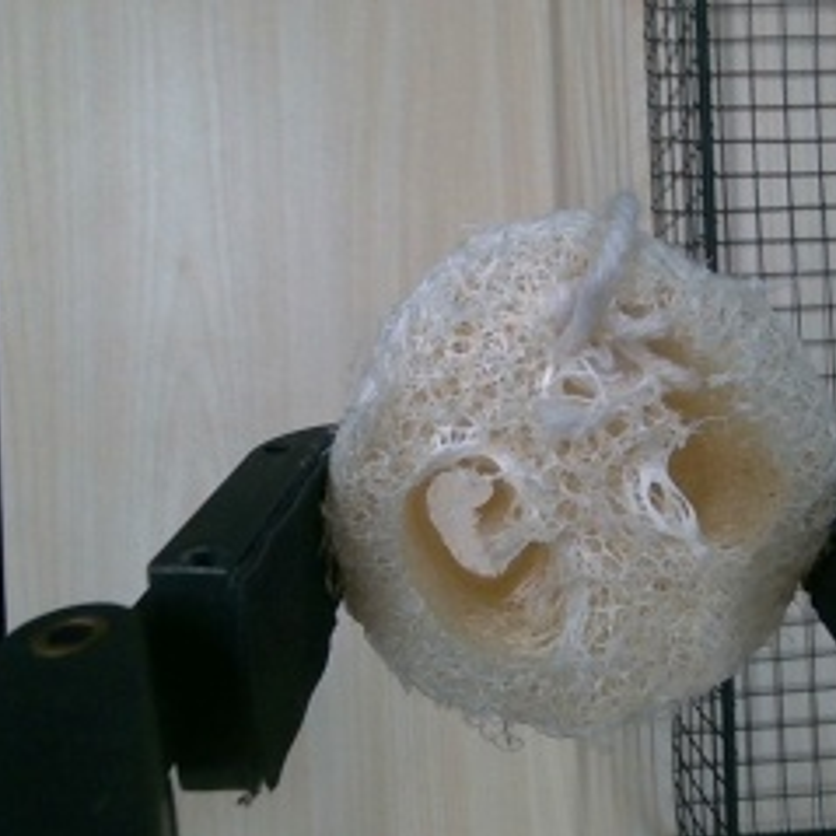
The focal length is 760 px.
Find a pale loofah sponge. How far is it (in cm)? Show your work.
Pixel: (589, 456)
Edge pixels: (455, 706), (696, 267)
Size in pixels = sqrt((696 - 455)^2 + (706 - 267)^2) = 501 px
True size ≈ 4.9 cm
Distance = focal length * true size / size in pixels = 760 * 4.9 / 501 = 7.4 cm
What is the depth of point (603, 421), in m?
0.070
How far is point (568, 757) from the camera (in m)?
0.283
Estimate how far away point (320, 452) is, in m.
0.088
